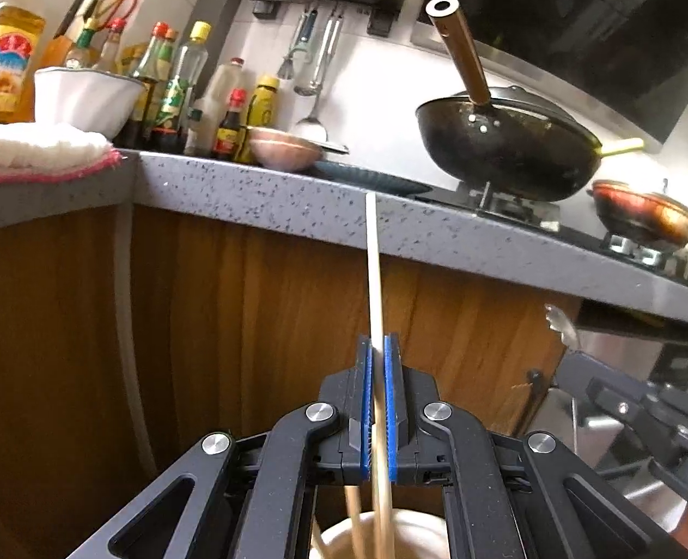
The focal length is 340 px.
Find the depth of the spot at pixel 515,256. Report lengths in millimeters. No need to be exact. Use a full sentence.
The spot at pixel 515,256 lies at roughly 248 millimetres from the camera.

The spot at pixel 613,319 closer than the spot at pixel 448,465? Return a boolean.
False

does the spot at pixel 430,43 sit closer to the lens than the spot at pixel 637,228 does
Return a boolean.
False

distance from camera to the spot at pixel 251,219 in millimeters? No need to be exact. Use a full sentence.
The distance between the lens and the spot at pixel 251,219 is 245 millimetres.

